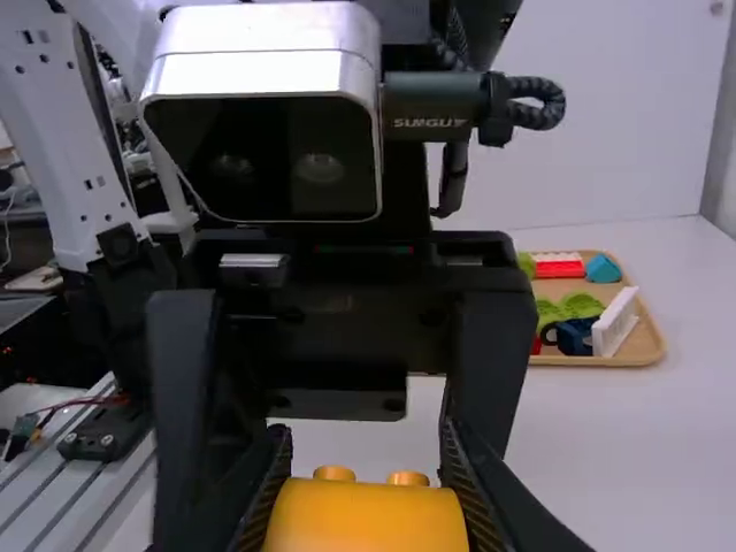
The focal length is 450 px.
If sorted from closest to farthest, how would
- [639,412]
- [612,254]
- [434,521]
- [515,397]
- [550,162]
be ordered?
[434,521]
[515,397]
[639,412]
[612,254]
[550,162]

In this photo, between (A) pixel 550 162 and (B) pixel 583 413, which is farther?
(A) pixel 550 162

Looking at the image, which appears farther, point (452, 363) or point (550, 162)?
point (550, 162)

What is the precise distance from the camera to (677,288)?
566 mm

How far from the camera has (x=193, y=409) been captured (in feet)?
0.352

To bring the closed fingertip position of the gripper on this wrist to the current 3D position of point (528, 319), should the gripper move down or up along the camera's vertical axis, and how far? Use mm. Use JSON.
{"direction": "up", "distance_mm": 25}

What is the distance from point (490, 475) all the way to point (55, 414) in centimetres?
57.3

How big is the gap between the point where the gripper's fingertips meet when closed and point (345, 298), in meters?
0.044

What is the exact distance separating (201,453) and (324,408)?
57mm

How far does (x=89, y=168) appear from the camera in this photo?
0.360 metres

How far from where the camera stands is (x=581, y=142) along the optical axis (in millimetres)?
732

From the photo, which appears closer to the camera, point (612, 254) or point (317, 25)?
point (317, 25)

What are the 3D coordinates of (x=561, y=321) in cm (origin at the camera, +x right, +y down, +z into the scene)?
(20.4, 4.2, 47.7)

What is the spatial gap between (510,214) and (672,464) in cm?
53.3

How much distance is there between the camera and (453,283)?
0.122 metres

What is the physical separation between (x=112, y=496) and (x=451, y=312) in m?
0.388

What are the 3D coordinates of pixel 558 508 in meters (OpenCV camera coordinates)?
(0.139, 0.167, 0.328)

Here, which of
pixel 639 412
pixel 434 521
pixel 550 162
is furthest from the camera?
pixel 550 162

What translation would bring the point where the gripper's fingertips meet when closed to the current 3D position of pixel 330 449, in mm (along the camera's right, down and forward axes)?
(-37, 120, 320)

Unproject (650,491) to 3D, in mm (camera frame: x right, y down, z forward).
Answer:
(207, 155, 329)

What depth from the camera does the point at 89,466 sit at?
0.416m

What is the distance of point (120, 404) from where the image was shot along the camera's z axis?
45.1 cm

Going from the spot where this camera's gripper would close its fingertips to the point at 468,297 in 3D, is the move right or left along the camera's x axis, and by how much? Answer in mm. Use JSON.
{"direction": "right", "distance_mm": 25}

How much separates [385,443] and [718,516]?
0.812 ft

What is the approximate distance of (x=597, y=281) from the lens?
0.597 metres

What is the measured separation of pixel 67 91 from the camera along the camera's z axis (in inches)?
13.36

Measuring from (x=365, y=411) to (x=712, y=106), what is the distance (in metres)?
0.798
